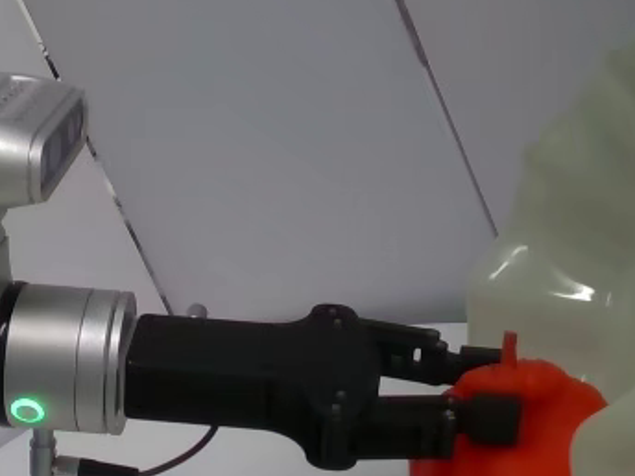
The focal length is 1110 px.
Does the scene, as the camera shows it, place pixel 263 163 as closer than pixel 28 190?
No

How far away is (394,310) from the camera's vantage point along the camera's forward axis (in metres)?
0.800

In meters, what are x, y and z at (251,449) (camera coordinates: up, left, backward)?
(-0.127, 0.039, -0.670)

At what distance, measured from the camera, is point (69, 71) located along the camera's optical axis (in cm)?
95.1

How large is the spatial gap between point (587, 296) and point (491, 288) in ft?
0.142

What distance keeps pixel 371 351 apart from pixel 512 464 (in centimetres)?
6.5

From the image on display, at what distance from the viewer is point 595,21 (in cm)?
58.8

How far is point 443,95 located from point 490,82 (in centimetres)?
3.6

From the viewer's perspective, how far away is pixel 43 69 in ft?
3.119

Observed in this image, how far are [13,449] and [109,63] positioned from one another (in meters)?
0.322

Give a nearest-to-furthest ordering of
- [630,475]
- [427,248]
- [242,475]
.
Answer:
[630,475], [242,475], [427,248]

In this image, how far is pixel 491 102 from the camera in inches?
25.86

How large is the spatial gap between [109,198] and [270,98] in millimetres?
256

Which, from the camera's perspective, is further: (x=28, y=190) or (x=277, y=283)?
(x=277, y=283)

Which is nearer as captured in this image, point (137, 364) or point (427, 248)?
point (137, 364)

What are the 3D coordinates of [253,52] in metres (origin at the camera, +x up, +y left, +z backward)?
(0.129, 0.044, -0.780)

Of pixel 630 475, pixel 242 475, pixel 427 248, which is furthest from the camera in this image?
pixel 427 248

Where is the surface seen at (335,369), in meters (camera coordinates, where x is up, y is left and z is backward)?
(-0.049, -0.007, -0.417)

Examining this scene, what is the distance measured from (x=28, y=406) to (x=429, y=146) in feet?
1.178

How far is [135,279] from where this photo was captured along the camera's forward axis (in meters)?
0.996

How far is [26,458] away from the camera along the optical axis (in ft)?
2.759

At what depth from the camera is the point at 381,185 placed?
2.468ft

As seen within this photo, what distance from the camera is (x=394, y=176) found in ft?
2.426
